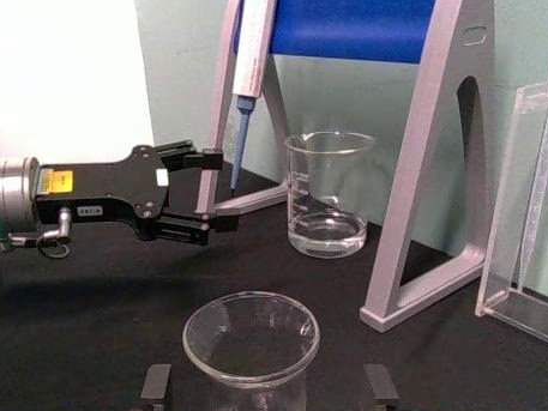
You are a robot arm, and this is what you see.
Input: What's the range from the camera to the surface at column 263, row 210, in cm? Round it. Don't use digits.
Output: Sixty-three centimetres
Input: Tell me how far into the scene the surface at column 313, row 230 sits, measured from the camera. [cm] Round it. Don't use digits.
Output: Fifty centimetres
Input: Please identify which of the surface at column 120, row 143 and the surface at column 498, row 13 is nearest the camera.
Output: The surface at column 498, row 13
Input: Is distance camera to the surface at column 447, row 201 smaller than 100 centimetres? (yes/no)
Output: Yes
